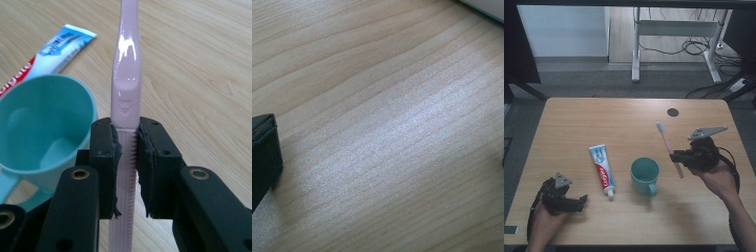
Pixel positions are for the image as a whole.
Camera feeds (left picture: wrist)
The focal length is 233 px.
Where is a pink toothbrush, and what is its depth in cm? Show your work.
Position in the image: (124, 76)
Edge pixels: (111, 123), (137, 124)
Span in pixels = sqrt((137 - 111)**2 + (124 - 123)**2) = 26 px
Actual span ~ 1.1 cm
Depth = focal length * actual span / span in pixels = 233 * 1.1 / 26 = 9.9 cm
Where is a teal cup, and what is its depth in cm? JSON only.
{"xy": [39, 128], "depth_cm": 23.3}
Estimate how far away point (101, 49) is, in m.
0.351
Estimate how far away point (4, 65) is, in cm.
36.0
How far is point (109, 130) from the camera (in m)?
0.092
